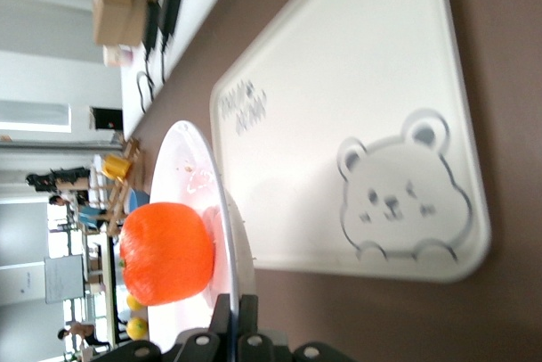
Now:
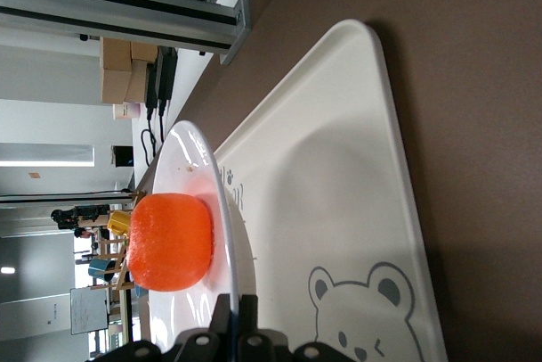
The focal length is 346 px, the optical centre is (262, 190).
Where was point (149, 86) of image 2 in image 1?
[149, 25]
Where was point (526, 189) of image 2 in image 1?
out of view
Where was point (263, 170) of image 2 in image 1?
[290, 69]
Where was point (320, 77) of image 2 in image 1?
out of view
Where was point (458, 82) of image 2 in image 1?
out of view
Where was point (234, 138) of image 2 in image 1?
[257, 46]
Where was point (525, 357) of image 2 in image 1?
out of view
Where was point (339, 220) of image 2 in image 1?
[374, 90]
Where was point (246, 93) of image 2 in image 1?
[272, 0]
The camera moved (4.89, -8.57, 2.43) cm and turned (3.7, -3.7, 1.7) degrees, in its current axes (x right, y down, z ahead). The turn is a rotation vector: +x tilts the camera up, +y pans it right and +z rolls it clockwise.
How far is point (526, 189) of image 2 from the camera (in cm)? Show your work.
Same point in image 1: out of view, so can't triangulate
Estimated depth ≈ 14.2 cm
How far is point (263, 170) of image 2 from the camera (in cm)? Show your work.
Same point in image 1: (290, 69)
Lens distortion: small
With the camera's turn undone = (290, 69) rotated by (-3.7, 3.7, -1.7) degrees = (309, 92)
Parallax in y = 92 − 170 = -78 px
Pixels from centre = 92 − 190 = -98 px
Depth = (focal length × move down − pixels from centre × move ahead) ÷ parallax = (346 × (-8.57) − (-98) × 2.43) ÷ (-78) = (-2965.22 − (-238.14)) ÷ (-78) = -2727.08 ÷ (-78) = 35.0 cm
